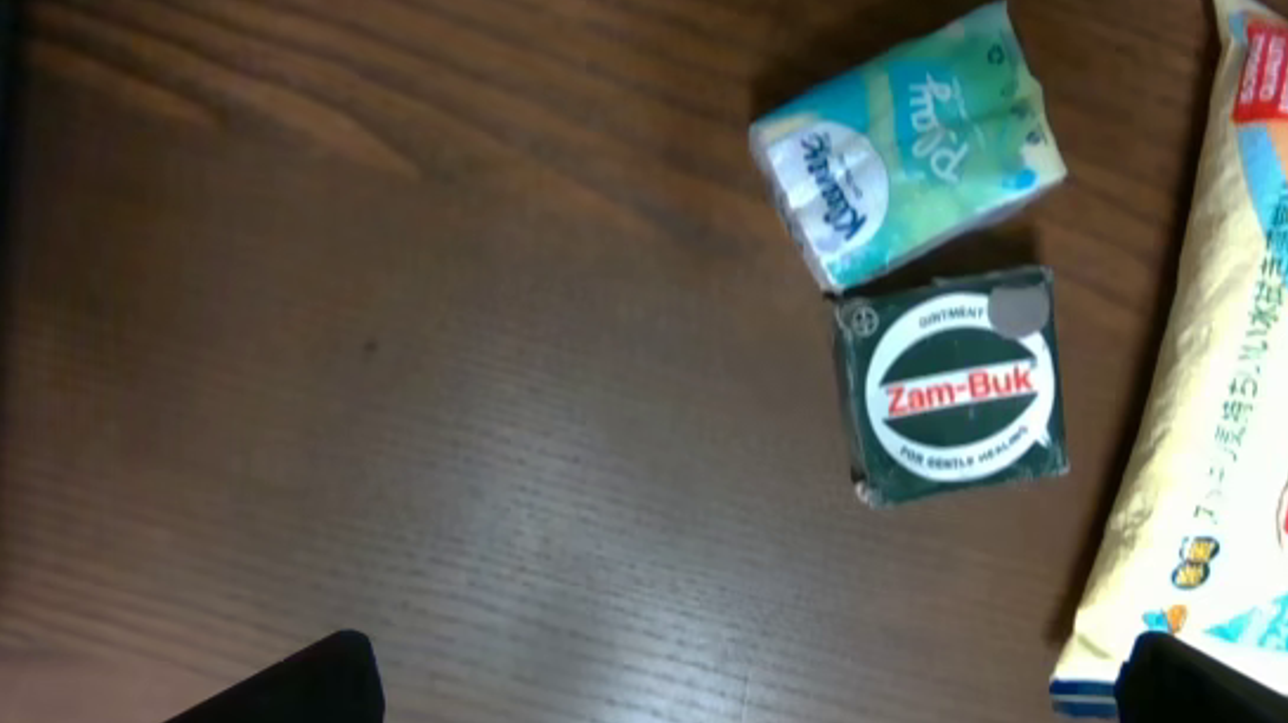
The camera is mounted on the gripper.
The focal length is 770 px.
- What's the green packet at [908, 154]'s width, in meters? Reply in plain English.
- The breadth of the green packet at [908, 154] is about 0.051 meters.
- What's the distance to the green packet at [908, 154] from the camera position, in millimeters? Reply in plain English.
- From the viewpoint of this photo, the green packet at [908, 154] is 203 millimeters away.
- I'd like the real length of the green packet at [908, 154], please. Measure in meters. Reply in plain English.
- Tip to tip, the green packet at [908, 154] measures about 0.077 meters.
